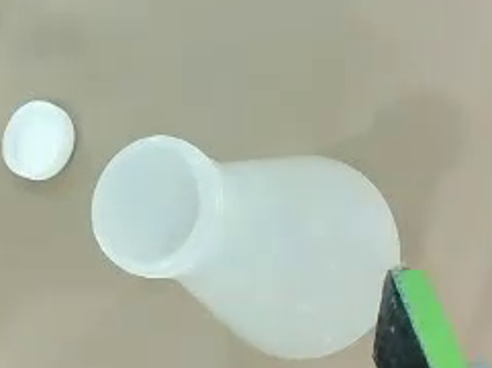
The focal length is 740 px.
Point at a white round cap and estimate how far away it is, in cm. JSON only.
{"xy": [39, 138], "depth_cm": 48.5}
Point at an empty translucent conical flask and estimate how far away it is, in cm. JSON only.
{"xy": [252, 234], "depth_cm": 24.3}
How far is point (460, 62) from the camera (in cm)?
36.8
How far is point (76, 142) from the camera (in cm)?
48.0
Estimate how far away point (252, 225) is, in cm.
24.3
